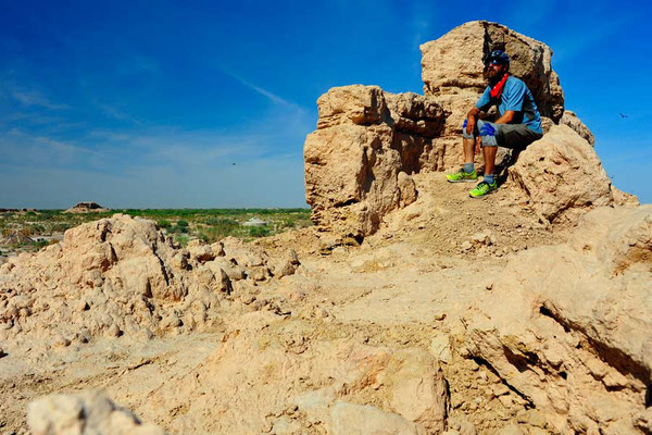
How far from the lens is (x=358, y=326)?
346 centimetres

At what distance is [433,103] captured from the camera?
27.1 feet

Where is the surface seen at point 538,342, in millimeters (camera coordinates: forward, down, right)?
(2465, 734, 1253)

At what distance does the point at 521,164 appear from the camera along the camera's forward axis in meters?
6.40

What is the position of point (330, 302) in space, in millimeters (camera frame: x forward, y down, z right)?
(4836, 987, 57)

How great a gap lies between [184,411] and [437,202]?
5610 millimetres

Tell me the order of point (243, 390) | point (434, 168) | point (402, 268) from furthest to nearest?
point (434, 168) → point (402, 268) → point (243, 390)

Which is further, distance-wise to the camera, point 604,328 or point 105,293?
point 105,293

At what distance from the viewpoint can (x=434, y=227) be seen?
666 cm

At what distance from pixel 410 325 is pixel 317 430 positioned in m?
1.30

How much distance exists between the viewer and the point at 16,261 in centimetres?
517

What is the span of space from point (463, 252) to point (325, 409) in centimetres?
404

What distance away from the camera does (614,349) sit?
208cm

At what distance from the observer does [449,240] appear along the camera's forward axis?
20.6ft

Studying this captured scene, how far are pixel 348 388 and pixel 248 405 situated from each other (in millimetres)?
633

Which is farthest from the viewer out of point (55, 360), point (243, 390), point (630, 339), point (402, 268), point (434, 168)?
point (434, 168)

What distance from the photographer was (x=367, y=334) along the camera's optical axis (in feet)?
10.7

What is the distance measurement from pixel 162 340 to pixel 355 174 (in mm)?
4084

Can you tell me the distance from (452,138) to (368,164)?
7.77 ft

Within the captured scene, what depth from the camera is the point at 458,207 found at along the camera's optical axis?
22.6 ft

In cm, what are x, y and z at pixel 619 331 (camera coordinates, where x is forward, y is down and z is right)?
(206, 56, 145)

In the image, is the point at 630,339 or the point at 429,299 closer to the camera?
the point at 630,339

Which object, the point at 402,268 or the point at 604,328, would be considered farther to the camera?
the point at 402,268
